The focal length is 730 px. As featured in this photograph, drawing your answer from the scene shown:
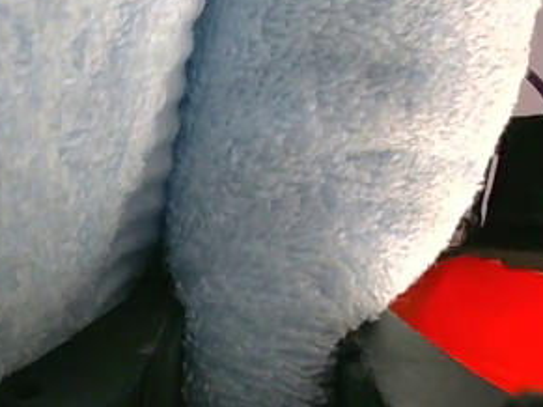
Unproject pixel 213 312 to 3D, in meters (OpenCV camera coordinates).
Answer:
(-0.008, 0.015, 0.102)

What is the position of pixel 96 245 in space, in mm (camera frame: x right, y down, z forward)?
(-24, 6, 99)

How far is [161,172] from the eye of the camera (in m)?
0.103

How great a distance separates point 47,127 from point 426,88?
0.160 feet

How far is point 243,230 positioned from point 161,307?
1.7 cm

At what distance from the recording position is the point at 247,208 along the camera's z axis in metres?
0.098

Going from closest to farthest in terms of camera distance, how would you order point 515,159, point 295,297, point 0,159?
point 0,159
point 295,297
point 515,159

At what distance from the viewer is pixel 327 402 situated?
0.105 m

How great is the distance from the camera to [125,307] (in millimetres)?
105

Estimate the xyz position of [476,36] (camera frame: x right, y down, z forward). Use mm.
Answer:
(27, -22, 96)

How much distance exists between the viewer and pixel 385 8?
9.3 cm

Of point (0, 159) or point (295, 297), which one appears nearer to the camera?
point (0, 159)

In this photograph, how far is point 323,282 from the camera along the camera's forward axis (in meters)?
0.099

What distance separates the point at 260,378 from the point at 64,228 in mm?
34

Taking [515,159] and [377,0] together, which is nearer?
[377,0]

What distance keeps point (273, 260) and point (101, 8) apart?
40 millimetres

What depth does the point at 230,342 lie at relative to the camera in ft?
0.334

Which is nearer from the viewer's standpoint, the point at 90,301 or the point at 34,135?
the point at 34,135

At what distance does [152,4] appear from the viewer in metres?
0.089

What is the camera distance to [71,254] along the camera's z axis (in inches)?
3.73

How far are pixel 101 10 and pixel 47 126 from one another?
0.015m

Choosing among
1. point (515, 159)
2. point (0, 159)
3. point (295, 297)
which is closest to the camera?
point (0, 159)
